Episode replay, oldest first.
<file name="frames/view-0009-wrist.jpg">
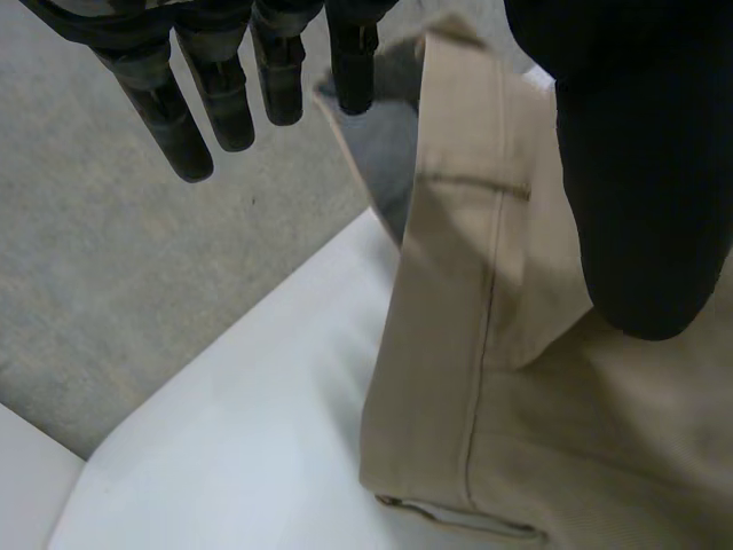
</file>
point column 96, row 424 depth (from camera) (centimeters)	53.5
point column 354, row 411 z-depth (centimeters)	24.8
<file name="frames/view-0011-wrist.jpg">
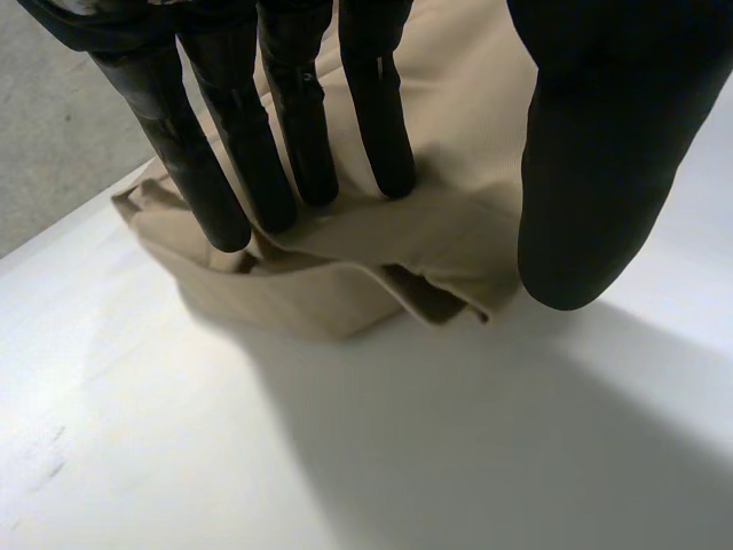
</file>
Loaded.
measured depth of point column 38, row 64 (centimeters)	57.7
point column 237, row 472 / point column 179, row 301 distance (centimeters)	11.5
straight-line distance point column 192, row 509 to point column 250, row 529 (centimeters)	2.2
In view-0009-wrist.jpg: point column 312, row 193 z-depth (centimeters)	55.7
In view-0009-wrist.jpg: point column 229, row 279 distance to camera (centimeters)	54.8
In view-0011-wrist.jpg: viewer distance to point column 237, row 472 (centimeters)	13.0
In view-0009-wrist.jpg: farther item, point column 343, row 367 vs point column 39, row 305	point column 39, row 305
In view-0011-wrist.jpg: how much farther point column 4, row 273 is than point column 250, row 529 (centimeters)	37.7
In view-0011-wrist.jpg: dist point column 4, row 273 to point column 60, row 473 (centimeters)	44.4
